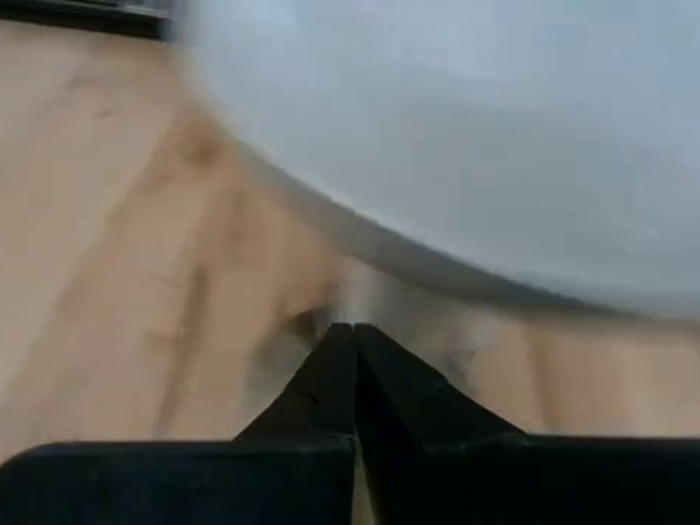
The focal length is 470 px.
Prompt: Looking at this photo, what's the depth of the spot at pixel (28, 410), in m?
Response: 0.177 m

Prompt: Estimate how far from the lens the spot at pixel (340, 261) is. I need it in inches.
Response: 9.8 in

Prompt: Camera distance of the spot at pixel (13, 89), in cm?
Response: 31.5 cm

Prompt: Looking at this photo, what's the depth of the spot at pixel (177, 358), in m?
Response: 0.201 m

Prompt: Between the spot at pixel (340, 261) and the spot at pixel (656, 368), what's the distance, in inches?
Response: 6.2 in

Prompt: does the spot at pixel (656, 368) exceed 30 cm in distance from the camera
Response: no

